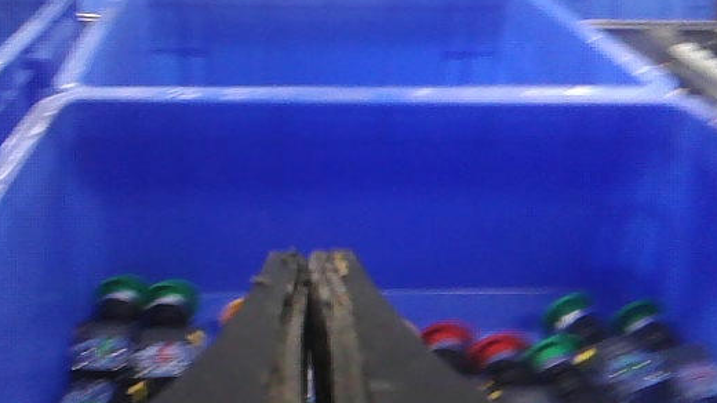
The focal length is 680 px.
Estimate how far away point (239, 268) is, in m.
0.481
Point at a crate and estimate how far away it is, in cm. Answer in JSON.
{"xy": [196, 31], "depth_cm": 70.8}
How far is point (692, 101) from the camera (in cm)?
45.2
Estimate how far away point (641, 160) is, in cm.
46.8
